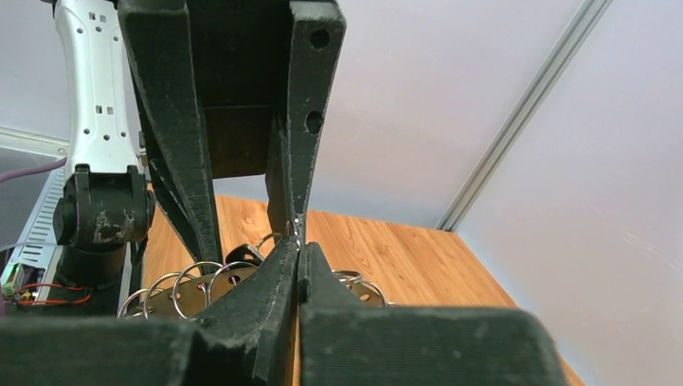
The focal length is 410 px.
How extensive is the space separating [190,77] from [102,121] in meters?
0.320

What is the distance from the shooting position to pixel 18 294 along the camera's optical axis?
15.66 inches

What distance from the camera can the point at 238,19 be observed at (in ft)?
0.486

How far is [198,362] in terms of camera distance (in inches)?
1.60

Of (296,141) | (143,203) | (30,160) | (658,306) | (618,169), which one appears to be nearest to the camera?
(296,141)

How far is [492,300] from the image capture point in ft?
2.636

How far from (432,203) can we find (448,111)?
23.6cm

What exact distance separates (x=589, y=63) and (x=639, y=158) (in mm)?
219

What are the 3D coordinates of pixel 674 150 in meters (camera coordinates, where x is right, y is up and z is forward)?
(0.524, 0.066, 0.670)

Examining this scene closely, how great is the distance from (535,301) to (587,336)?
0.358 ft

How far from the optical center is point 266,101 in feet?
0.589

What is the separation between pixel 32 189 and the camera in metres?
0.529

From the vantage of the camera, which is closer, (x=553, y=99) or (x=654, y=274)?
(x=654, y=274)

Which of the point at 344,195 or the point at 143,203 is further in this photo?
the point at 344,195

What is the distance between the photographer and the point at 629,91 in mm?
745

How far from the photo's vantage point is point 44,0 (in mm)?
408

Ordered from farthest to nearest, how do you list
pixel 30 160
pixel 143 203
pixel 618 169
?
pixel 618 169, pixel 30 160, pixel 143 203

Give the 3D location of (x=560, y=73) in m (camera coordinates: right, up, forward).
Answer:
(0.450, 0.247, 0.866)

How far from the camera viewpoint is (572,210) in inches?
31.15

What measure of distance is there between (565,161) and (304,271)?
84.7 cm

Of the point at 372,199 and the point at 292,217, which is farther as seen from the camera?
the point at 372,199

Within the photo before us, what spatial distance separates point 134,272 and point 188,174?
407 mm

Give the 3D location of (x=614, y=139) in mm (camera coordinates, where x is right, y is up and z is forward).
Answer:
(483, 95, 750)
